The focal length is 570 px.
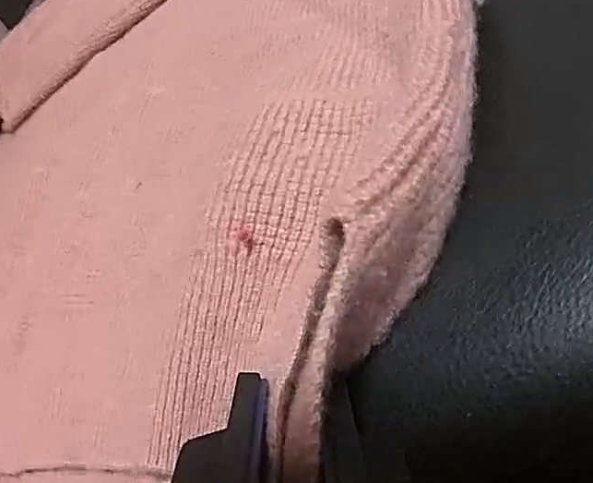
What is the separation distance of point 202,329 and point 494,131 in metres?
0.095

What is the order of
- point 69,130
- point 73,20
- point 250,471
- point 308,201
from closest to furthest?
point 250,471 → point 308,201 → point 69,130 → point 73,20

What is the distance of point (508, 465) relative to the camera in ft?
0.362

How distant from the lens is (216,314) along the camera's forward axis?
14.7 centimetres

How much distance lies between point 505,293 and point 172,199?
112mm

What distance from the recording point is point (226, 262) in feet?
0.492

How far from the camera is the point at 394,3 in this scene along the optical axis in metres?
0.174

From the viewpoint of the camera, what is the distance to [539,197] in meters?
0.129

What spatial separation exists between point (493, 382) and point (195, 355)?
2.98 inches

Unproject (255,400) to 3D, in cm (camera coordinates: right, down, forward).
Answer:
(-0.8, 3.3, 11.5)

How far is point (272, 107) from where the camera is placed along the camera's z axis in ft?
0.556

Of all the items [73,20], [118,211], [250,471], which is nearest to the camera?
[250,471]

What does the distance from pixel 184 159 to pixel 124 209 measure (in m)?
0.035

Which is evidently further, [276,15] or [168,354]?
[276,15]

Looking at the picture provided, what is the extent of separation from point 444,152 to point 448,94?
0.016m

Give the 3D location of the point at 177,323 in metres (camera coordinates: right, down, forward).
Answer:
(-0.033, 0.023, 0.154)

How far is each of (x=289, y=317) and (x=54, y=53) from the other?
0.350m

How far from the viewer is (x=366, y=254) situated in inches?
5.07

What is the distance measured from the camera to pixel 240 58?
218 millimetres

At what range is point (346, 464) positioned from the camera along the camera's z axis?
0.096 metres

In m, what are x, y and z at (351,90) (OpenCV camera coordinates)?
(0.016, -0.043, 0.158)

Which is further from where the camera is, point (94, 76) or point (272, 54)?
point (94, 76)
